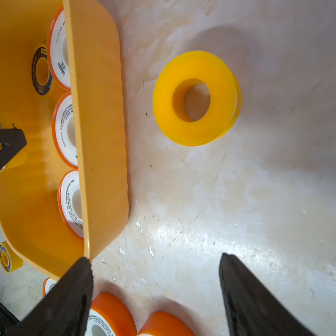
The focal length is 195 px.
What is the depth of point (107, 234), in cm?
17.1
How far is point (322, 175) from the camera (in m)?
0.121
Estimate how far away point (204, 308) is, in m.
0.176
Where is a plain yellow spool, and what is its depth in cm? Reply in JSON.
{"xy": [163, 115], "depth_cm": 14.3}
